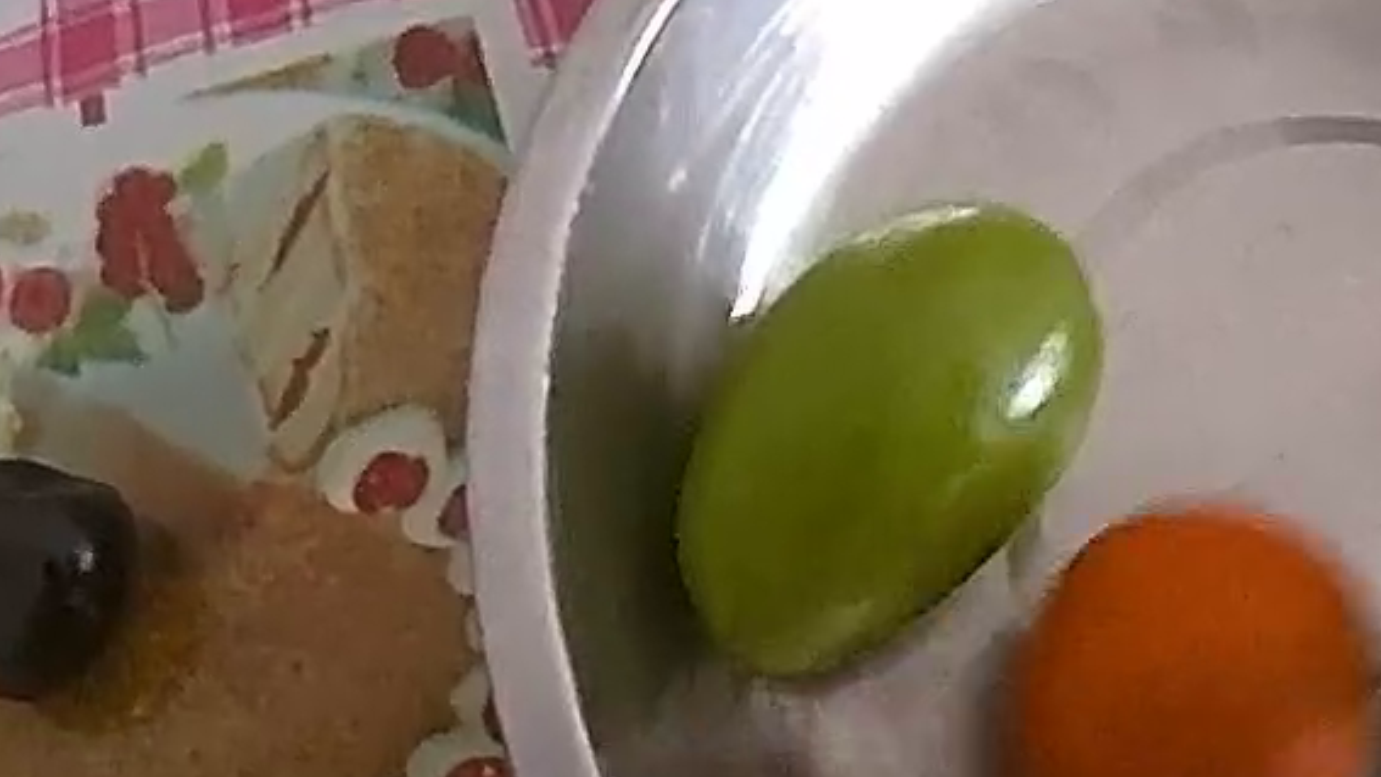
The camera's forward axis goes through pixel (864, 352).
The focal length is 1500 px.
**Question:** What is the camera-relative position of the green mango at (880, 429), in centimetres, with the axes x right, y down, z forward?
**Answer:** (-0.2, 0.0, 15.2)

